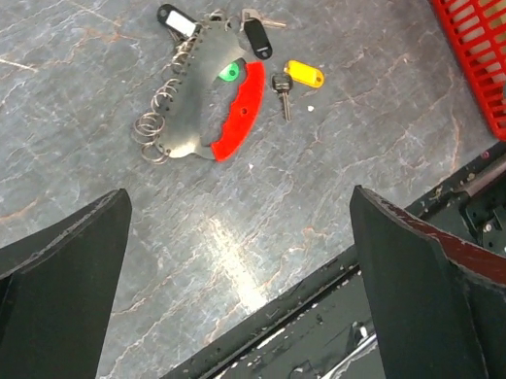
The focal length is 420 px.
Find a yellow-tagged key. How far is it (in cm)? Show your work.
Position in the image: (303, 72)
Edge pixels: (286, 66), (323, 81)
Size in the image = √((323 - 286)² + (81 - 66)²) = 40 px
Actual size ≈ 4.6 cm
Depth = focal length × actual size / size in the image = 420 × 4.6 / 40 = 48.3 cm
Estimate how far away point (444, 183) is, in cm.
51.2
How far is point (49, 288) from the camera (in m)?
0.086
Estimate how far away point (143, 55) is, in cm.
41.3
